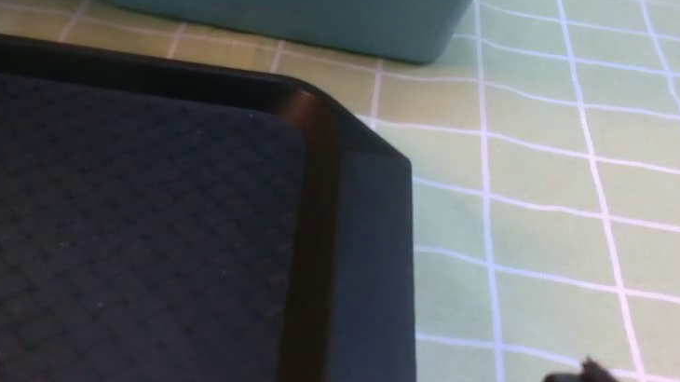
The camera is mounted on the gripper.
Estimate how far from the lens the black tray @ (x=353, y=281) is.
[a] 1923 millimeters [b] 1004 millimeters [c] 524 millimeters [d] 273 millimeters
[d] 273 millimeters
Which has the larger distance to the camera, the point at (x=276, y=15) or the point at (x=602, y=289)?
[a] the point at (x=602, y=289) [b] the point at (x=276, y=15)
[b] the point at (x=276, y=15)
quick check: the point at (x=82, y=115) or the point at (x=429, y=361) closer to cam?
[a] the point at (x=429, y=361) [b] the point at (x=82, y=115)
[a] the point at (x=429, y=361)
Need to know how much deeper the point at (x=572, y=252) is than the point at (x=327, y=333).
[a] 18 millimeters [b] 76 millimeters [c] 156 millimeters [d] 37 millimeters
[b] 76 millimeters
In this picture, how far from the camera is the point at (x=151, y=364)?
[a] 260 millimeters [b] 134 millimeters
[a] 260 millimeters
